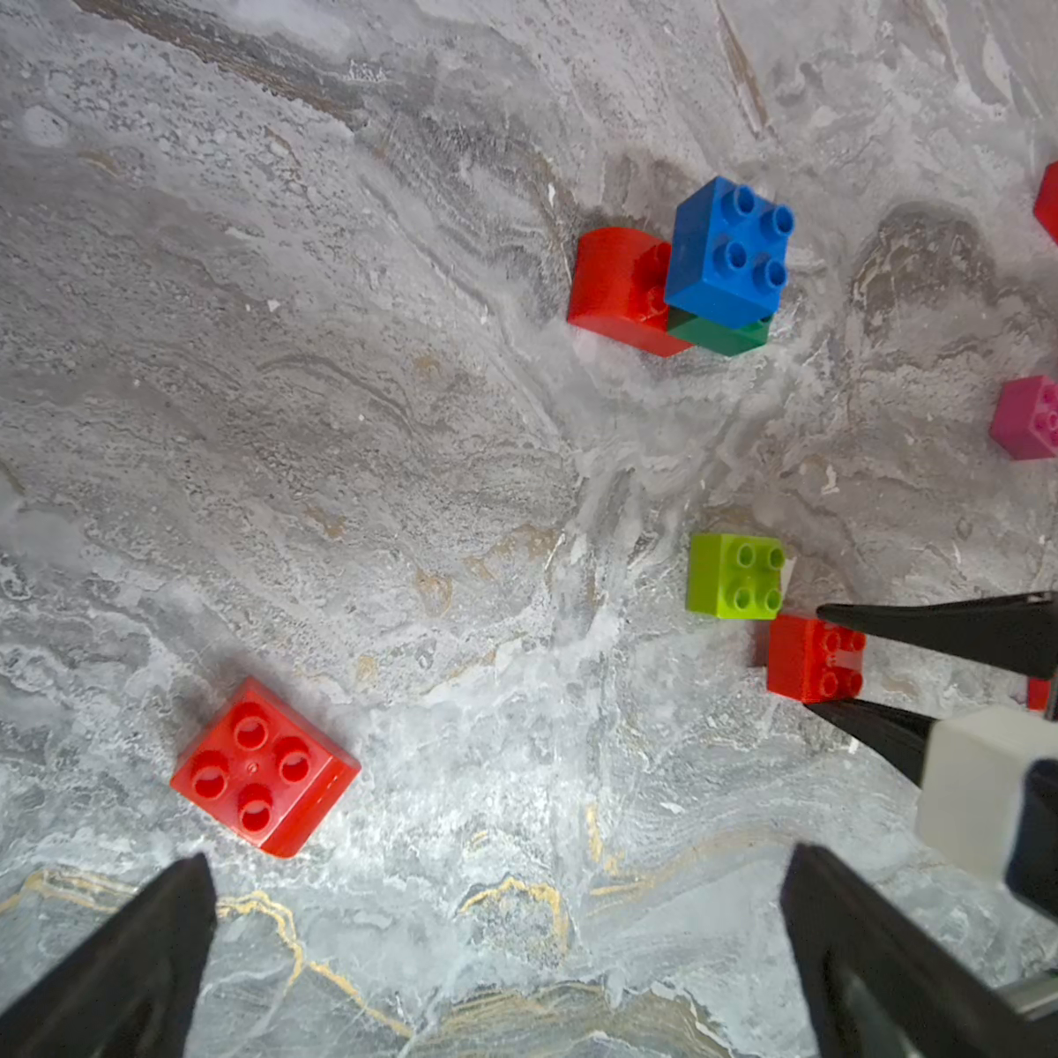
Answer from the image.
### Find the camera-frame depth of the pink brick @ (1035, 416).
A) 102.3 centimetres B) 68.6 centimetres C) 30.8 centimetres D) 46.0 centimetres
C

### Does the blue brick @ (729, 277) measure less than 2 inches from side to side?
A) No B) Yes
B

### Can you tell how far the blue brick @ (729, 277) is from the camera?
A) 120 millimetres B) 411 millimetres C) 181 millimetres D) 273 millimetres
C

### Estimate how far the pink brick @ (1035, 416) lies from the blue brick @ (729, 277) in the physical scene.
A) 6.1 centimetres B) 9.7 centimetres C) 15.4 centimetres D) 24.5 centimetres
D

